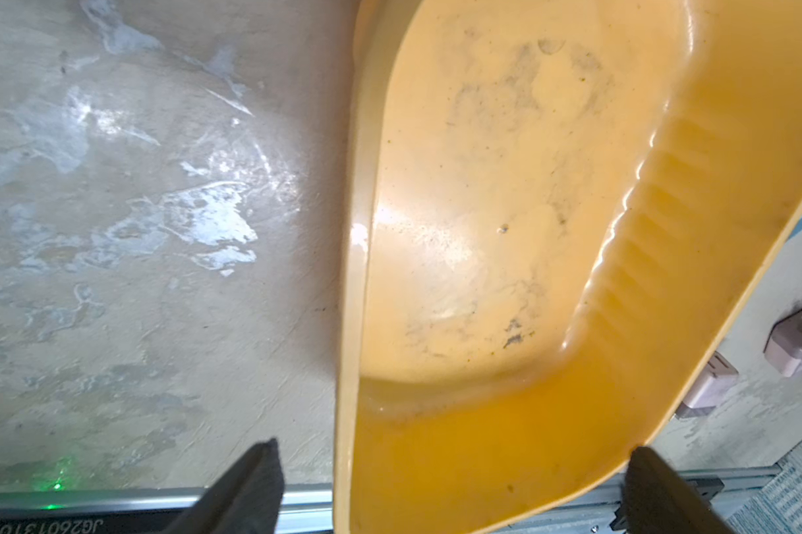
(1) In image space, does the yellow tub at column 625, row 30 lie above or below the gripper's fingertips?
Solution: Above.
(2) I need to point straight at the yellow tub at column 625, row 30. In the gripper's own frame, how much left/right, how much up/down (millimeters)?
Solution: 61 millimeters right, 73 millimeters up.
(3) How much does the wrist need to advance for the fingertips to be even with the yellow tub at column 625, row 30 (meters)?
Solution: 0.116 meters.
